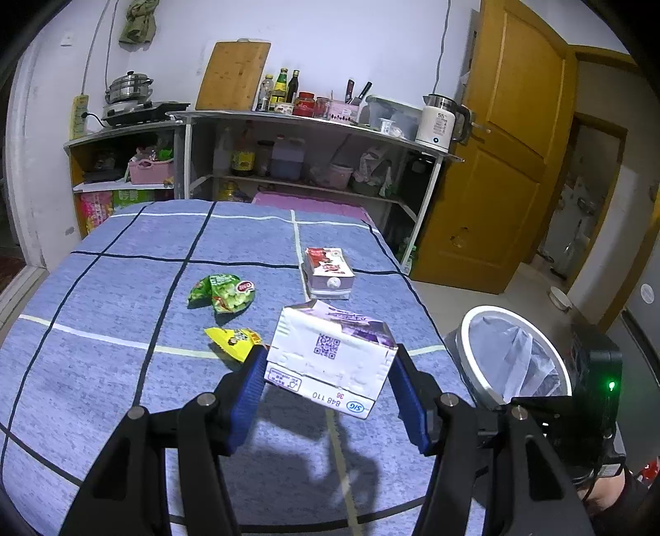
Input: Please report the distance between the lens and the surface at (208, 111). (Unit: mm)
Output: Roughly 691 mm.
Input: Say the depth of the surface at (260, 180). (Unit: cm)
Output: Its depth is about 112.9 cm.
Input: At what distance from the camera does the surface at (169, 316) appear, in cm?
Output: Estimated at 23.4 cm.
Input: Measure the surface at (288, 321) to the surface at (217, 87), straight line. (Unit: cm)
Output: Roughly 137.5 cm.
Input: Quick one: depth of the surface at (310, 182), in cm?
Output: Looks like 117.3 cm.
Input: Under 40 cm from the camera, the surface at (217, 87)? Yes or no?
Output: No
